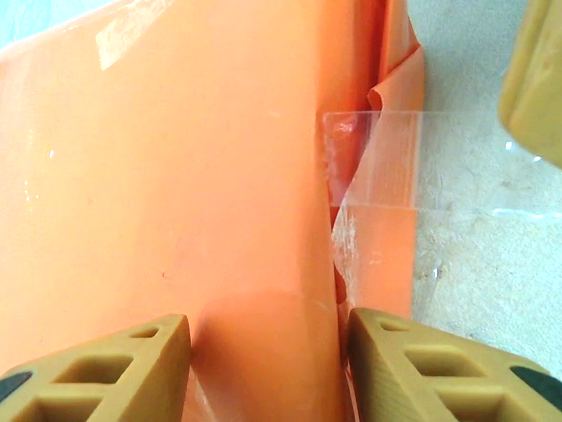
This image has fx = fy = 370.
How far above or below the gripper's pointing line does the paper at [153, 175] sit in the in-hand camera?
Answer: up: 27 mm
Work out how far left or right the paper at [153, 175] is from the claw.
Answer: left: 34 mm
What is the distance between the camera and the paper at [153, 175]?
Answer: ~110 mm
